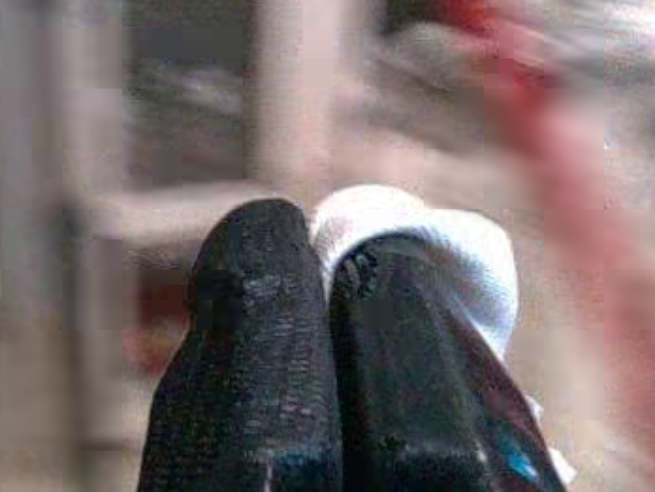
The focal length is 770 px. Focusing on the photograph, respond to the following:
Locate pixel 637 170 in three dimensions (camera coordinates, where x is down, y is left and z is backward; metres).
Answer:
(-0.056, -0.222, -0.573)

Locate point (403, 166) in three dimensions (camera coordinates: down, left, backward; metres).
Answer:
(-0.069, -0.065, -0.665)

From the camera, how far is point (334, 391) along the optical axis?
0.218ft

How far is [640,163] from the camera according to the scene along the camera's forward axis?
1.880 ft

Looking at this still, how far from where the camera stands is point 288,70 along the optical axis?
1017 mm

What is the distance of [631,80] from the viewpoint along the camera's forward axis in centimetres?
55.4

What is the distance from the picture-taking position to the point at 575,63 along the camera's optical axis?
555mm

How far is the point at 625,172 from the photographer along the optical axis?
1.873 feet

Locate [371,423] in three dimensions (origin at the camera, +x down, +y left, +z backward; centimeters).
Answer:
(1.4, -0.4, -6.5)

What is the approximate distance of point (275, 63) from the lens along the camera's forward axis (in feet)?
3.33

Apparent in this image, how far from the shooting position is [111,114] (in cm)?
93.7

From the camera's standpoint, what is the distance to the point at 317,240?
0.290 feet
